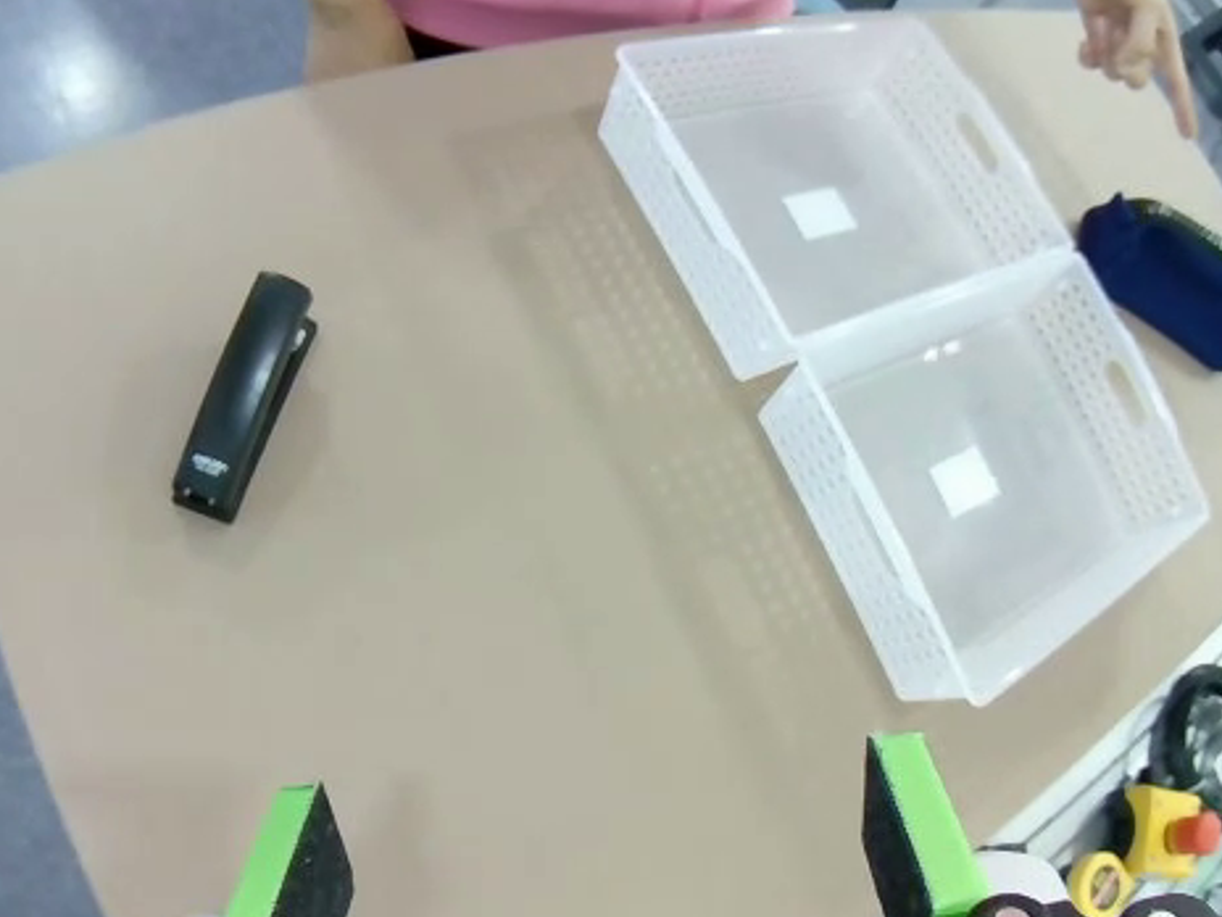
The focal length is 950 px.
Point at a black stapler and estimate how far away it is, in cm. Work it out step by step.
Location: (275, 333)
Endpoints: (195, 509), (295, 282)
Span in pixels = √((295 − 195)² + (509 − 282)²) = 248 px
True span ≈ 11.9 cm
Distance = focal length × true span ÷ span in pixels = 950 × 11.9 ÷ 248 = 45.6 cm
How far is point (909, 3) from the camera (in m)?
2.079
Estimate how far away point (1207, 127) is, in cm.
247.4
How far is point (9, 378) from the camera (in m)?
0.451
